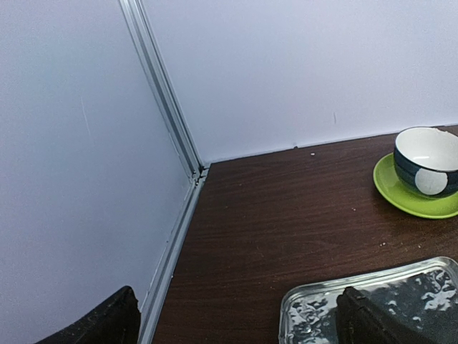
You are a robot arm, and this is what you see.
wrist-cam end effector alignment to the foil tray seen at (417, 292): Right by 173 millimetres / down by 80 millimetres
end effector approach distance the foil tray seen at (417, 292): 47 millimetres
